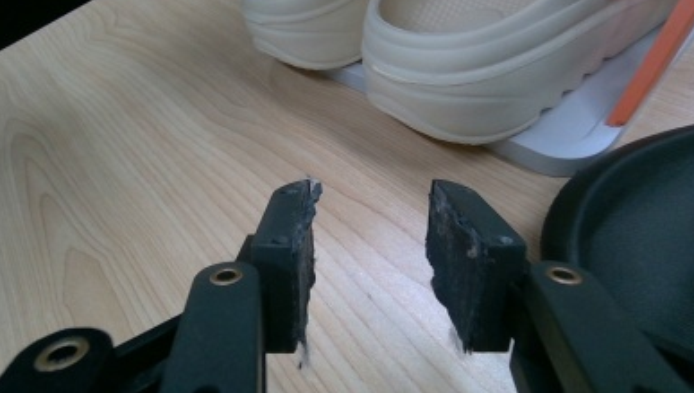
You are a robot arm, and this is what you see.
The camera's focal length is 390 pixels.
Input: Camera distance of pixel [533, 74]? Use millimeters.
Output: 154
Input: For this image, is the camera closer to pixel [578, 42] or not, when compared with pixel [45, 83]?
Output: yes
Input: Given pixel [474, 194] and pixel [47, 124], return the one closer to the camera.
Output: pixel [474, 194]
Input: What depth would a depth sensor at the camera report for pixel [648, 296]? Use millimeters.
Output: 125
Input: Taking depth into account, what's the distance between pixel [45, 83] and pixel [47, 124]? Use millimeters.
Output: 65
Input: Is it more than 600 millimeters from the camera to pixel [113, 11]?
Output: no
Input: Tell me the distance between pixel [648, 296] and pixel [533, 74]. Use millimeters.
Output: 88
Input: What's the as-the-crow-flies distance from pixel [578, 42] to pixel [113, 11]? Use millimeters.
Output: 418
